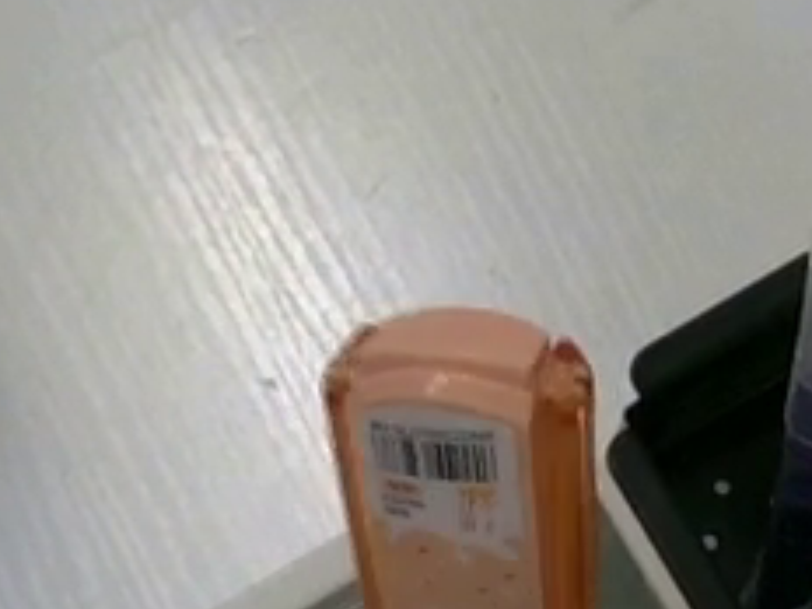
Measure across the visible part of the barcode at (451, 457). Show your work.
True span ≈ 1.0 cm
Edges: (374, 449), (496, 462)
Apparent span = √((496 − 374)² + (462 − 449)²) = 123 px
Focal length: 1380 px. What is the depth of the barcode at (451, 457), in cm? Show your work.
Distance = focal length × true span / apparent span = 1380 × 1.0 / 123 = 11.2 cm
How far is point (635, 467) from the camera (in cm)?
18.6
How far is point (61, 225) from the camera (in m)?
0.303
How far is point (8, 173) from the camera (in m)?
0.305
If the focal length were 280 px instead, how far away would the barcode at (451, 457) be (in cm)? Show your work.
Distance = focal length × true span / apparent span = 280 × 1.0 / 123 = 2.3 cm
